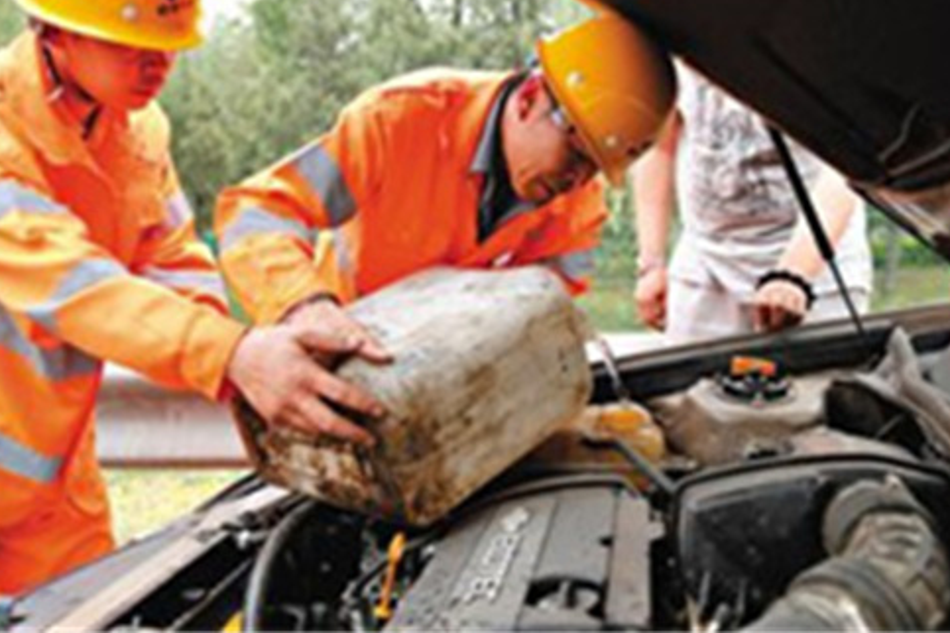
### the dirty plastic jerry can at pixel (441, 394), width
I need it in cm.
26.2

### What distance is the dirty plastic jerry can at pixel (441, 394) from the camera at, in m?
1.990

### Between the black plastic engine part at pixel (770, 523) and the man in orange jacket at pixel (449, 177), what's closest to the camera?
black plastic engine part

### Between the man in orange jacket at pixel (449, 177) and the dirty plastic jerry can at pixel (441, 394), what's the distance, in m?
0.700

